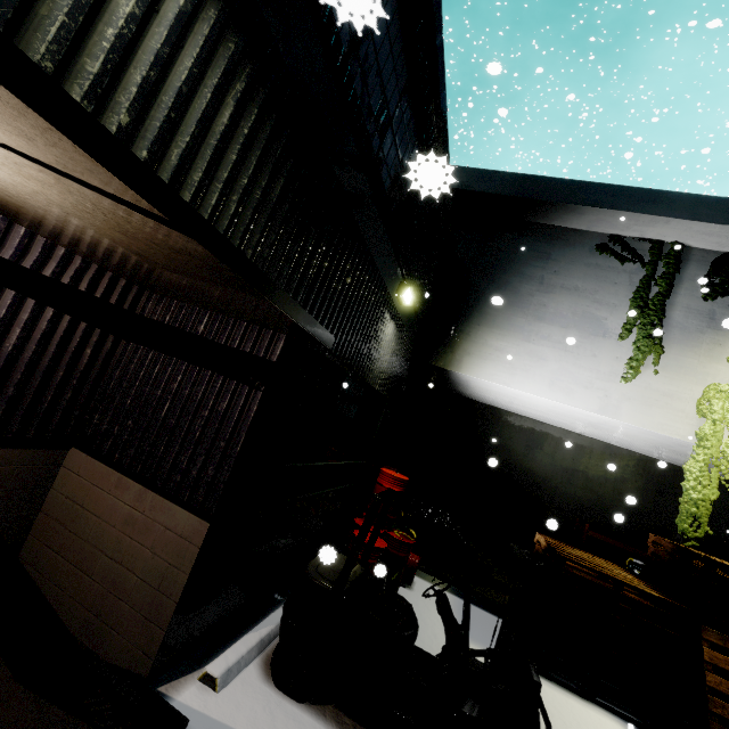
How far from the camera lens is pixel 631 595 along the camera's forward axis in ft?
20.7

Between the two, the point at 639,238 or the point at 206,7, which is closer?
the point at 206,7

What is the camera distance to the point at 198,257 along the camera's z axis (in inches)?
79.1

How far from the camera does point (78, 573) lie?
3625 millimetres

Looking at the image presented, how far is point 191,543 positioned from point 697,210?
1220 cm

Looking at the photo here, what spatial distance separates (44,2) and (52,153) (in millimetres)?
620

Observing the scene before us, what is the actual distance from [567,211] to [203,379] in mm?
10320

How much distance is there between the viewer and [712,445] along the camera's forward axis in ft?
27.2

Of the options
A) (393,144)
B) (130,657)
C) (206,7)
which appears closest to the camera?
(206,7)

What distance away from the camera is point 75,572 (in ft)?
11.9

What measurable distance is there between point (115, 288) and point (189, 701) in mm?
4099

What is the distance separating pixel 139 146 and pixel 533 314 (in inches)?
398

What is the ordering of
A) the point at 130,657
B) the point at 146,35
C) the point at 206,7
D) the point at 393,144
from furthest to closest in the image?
the point at 393,144 → the point at 130,657 → the point at 206,7 → the point at 146,35

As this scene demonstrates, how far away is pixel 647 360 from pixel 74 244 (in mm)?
11318

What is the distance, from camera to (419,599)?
7.24 meters

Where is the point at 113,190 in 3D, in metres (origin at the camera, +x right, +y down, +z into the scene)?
(-1.02, -0.71, 1.48)

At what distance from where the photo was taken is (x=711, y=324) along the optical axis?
8961mm

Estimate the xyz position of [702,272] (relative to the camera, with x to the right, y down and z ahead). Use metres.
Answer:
(8.59, -2.33, 9.27)

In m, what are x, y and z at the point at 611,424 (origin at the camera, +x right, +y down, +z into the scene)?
(6.52, 1.58, 9.63)

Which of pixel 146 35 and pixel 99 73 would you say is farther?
pixel 146 35

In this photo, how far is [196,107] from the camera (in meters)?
2.07

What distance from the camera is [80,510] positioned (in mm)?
3793

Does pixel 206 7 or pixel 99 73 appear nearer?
pixel 99 73
